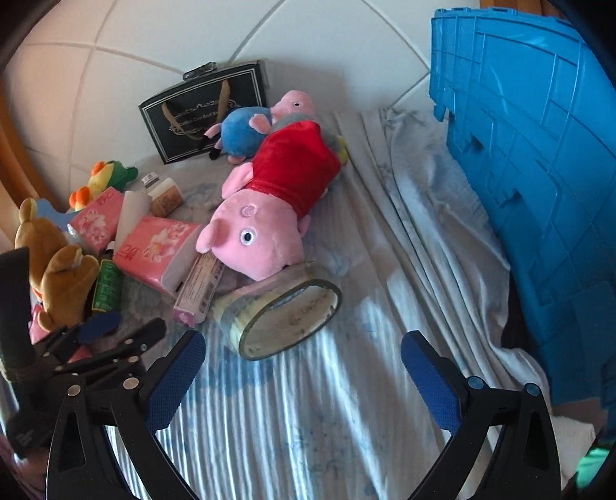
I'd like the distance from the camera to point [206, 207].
The depth is 35cm.

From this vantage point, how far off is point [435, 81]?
29cm.

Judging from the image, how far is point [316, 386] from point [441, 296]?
~15cm

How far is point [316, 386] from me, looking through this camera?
Somewhere near 19cm.

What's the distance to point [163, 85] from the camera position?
Looks like 45cm.

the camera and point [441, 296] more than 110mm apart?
yes

